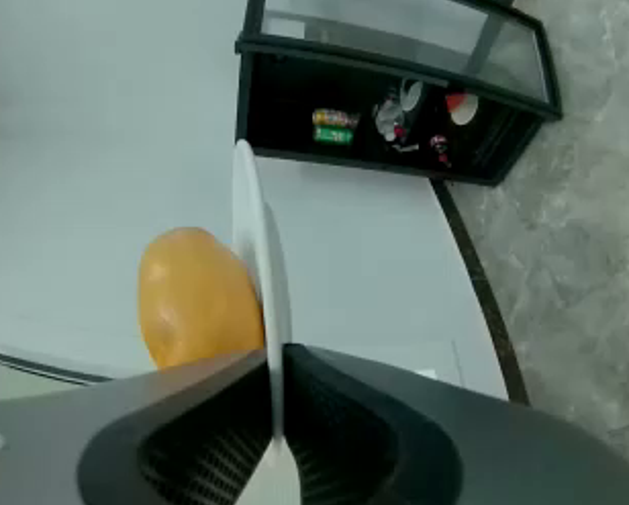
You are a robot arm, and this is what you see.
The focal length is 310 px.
depth of the point at column 542, row 138
[A] 0.58 metres [B] 0.95 metres
B
depth of the point at column 415, row 121
[A] 1.00 metres [B] 1.56 metres
A
depth of the point at column 221, row 160
[A] 1.30 metres [B] 2.44 metres
A
depth of the point at column 450, row 170
[A] 1.11 metres [B] 0.54 metres
A
depth of the point at column 201, row 135
[A] 1.32 metres [B] 0.68 metres [C] 0.35 metres
A
depth of the point at column 129, row 162
[A] 1.17 metres [B] 0.28 metres [C] 2.39 metres [D] 0.57 metres
A
What's the range from the camera to the point at column 229, row 289?
[A] 0.20 metres [B] 0.14 metres
B
How far apart, point to point, are the point at column 129, row 162 and the point at column 201, row 135?
[A] 0.61 metres [B] 0.36 metres
B
